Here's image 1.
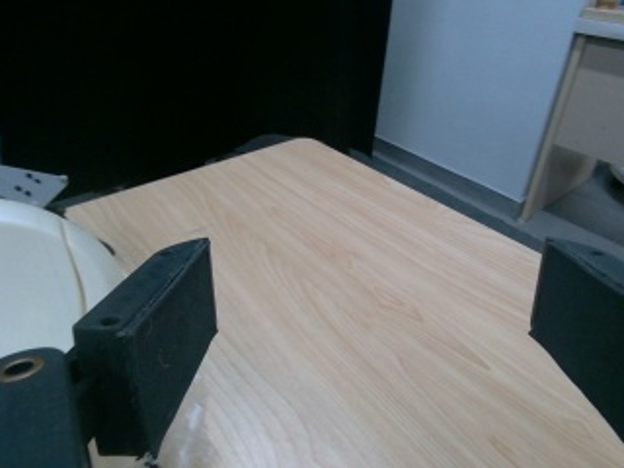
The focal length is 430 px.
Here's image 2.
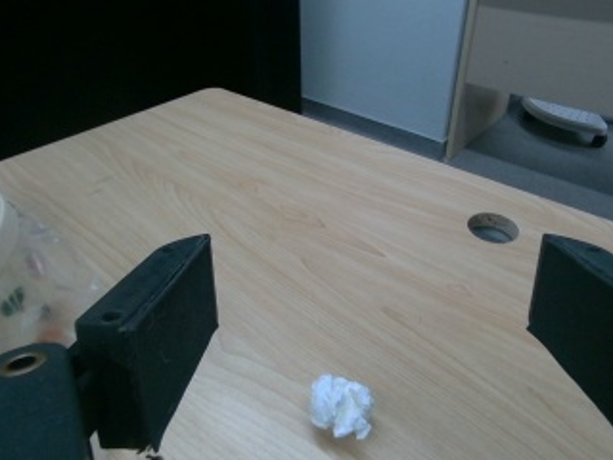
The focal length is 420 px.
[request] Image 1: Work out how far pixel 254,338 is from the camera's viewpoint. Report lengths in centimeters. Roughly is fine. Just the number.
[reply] 38
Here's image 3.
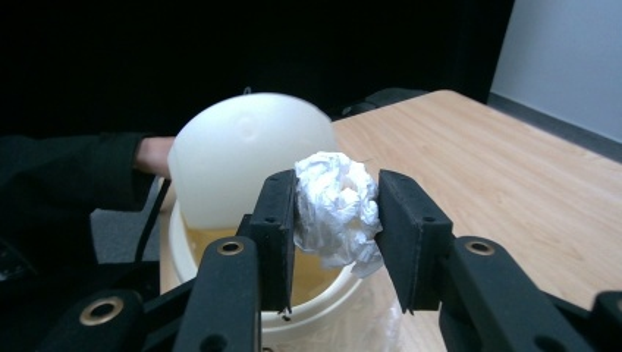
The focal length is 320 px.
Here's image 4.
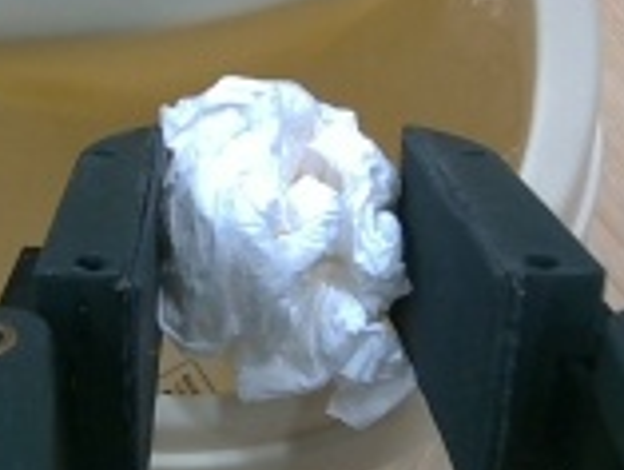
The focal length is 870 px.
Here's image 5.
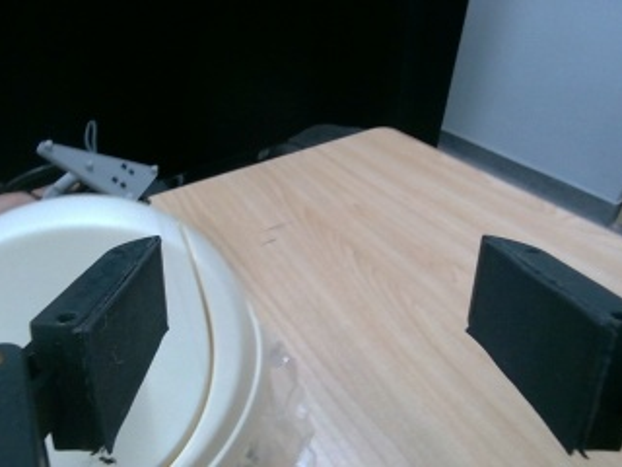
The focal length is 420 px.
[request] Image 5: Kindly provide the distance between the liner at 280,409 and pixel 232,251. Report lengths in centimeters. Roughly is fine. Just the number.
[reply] 25
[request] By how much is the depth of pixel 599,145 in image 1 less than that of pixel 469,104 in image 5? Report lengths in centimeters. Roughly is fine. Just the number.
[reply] 42
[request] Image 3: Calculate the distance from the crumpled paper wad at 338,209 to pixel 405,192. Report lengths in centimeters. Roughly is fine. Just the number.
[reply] 2
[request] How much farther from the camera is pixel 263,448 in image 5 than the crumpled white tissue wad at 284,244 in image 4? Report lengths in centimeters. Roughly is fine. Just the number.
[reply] 10
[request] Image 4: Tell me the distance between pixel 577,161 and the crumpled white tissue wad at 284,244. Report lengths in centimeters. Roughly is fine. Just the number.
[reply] 5
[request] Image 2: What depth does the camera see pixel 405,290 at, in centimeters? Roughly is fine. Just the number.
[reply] 35
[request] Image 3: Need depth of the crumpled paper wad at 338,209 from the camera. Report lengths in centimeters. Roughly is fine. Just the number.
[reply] 9
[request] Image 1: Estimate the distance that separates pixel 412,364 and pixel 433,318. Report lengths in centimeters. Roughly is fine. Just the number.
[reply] 6
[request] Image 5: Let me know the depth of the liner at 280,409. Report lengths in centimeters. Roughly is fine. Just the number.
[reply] 20
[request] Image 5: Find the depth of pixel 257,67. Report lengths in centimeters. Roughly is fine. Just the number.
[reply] 128
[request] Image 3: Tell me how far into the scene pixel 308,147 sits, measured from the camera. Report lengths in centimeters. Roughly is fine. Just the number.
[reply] 16
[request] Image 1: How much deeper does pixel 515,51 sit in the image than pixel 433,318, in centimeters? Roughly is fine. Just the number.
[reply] 92
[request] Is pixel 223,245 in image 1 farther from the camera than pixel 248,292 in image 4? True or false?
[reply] true
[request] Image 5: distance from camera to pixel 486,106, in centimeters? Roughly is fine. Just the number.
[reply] 160
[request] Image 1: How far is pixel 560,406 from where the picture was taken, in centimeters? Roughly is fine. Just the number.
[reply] 32
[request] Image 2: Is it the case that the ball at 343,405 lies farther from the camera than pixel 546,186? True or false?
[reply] false
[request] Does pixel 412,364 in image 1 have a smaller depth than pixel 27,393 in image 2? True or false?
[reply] false
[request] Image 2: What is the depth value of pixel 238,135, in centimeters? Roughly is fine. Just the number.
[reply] 59
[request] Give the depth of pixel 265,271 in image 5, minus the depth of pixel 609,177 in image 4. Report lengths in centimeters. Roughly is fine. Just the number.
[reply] 10
